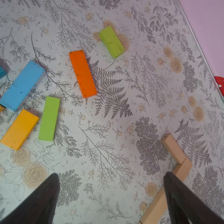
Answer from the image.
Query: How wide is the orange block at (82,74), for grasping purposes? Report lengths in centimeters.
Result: 3.1
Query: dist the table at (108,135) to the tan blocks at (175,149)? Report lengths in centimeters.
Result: 17.6
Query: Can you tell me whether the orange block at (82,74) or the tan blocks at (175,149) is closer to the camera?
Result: orange block
